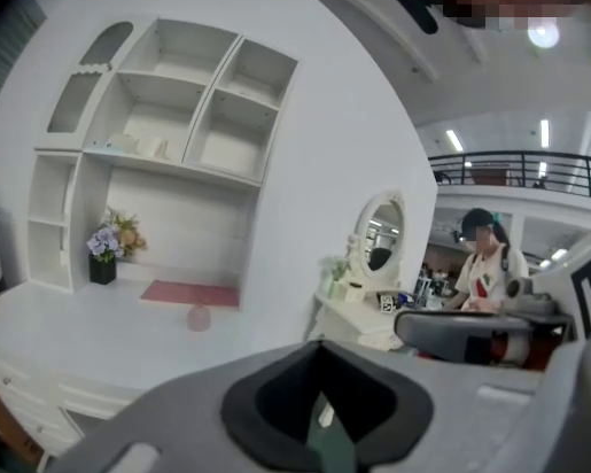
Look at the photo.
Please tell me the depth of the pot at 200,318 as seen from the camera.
503 millimetres
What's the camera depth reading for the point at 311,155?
962 millimetres
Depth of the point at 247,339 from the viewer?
523 millimetres
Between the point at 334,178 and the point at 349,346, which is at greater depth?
the point at 334,178
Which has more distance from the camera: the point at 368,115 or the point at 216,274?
the point at 368,115
